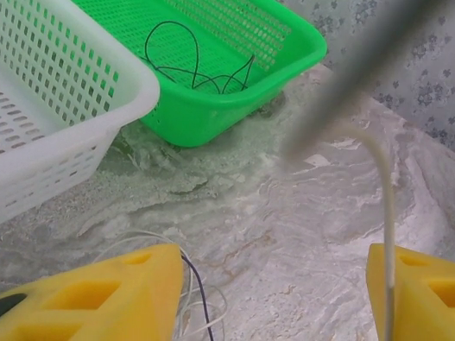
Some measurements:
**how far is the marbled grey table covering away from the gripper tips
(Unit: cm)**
22.8 cm

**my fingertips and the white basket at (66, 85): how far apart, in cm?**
27.0 cm

